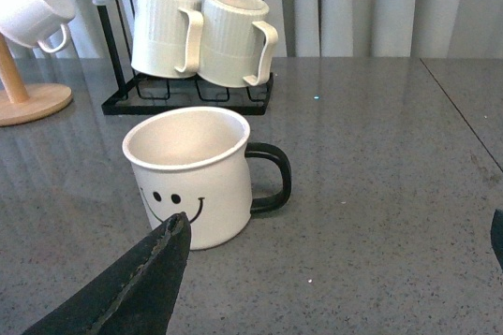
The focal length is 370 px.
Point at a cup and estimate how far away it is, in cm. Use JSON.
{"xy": [189, 152], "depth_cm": 34.8}
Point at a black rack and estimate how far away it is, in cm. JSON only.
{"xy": [141, 94], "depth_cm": 57.9}
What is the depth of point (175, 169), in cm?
25.5
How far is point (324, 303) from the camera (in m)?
0.257
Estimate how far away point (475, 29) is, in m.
0.728
